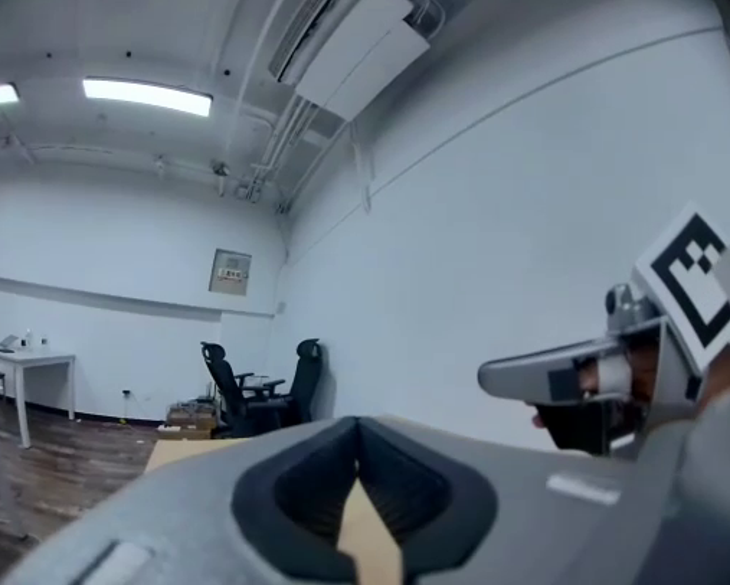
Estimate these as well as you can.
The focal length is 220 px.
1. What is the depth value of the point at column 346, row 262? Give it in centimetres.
Around 163.5 cm.
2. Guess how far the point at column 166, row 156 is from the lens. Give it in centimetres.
Looks like 180.2 cm.
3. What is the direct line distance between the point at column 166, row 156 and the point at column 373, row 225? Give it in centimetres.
It's about 272.5 cm.
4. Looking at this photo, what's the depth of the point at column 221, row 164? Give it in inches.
74.6 in from the camera.
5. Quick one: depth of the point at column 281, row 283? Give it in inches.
It's 109.4 in away.
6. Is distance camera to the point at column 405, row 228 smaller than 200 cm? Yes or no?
Yes.
